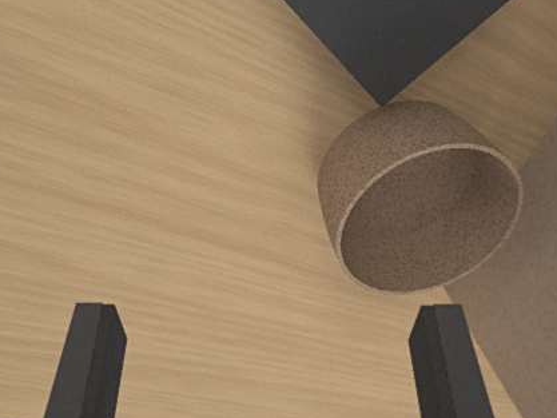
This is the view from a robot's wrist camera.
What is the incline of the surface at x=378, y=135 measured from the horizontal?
85 deg
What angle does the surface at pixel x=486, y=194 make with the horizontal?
85 deg
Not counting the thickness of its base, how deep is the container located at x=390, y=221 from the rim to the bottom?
26 millimetres
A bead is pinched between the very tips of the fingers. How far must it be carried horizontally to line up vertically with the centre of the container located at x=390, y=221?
70 millimetres
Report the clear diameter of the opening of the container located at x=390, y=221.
59 millimetres
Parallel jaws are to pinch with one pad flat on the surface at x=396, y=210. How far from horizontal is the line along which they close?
90 deg
